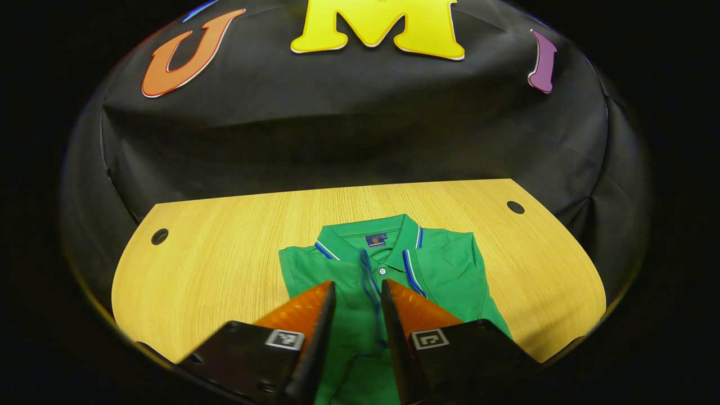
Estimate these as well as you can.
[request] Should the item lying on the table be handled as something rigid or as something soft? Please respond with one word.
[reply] Soft
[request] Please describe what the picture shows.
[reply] A two-fingered gripper is positioned over a green polo shirt on a light wooden table, with colourful letters on a black cloth backdrop behind it.
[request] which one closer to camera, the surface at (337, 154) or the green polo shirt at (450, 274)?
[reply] green polo shirt at (450, 274)
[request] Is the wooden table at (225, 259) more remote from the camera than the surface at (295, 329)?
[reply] Yes.
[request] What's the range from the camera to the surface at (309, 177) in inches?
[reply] 14.1
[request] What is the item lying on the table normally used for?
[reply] Wearing on the upper body
